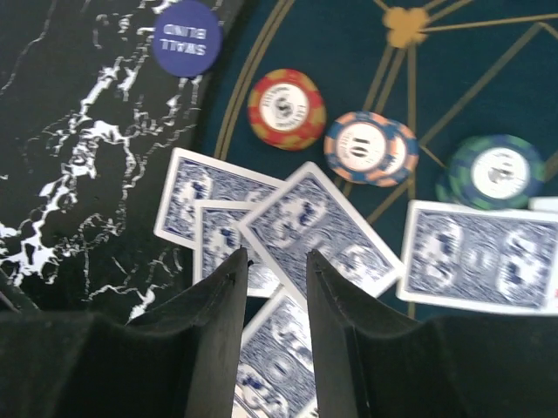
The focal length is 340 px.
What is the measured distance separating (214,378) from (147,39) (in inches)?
9.07

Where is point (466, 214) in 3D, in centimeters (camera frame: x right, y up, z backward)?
(11.1, -0.1, -20.1)

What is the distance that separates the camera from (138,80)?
0.235 m

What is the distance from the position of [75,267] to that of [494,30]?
0.322m

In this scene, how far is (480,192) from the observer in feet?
0.591

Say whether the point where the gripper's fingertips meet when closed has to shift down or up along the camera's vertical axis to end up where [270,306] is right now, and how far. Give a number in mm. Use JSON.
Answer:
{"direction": "down", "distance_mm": 39}

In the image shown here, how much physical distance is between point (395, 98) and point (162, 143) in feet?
0.509

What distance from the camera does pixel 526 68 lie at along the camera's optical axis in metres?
0.187

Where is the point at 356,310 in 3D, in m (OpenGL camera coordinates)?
(0.018, -0.024, -0.082)

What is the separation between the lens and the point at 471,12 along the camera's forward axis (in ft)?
0.620

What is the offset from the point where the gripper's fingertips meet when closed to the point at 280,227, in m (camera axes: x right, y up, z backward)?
(0.002, 0.010, -0.073)

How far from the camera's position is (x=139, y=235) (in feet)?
0.814

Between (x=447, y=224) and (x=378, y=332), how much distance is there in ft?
0.539

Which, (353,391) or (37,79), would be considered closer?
(353,391)

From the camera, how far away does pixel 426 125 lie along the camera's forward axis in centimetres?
20.0

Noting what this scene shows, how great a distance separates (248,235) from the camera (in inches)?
8.91

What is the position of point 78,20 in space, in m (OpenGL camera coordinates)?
(-0.142, 0.135, -0.238)

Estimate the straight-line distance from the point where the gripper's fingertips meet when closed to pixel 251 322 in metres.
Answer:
0.086

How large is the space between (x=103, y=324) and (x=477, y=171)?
0.192 meters

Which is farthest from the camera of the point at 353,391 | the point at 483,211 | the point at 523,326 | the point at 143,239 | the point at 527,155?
the point at 143,239

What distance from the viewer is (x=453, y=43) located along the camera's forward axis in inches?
7.58

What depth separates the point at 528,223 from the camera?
195mm

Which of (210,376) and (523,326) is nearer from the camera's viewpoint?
(523,326)

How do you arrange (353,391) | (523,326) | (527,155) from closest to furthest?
(523,326) < (353,391) < (527,155)

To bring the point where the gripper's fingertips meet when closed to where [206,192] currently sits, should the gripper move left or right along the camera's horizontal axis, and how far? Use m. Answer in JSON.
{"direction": "left", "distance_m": 0.047}

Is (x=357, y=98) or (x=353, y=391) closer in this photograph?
(x=353, y=391)

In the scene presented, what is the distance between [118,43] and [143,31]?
0.021 meters
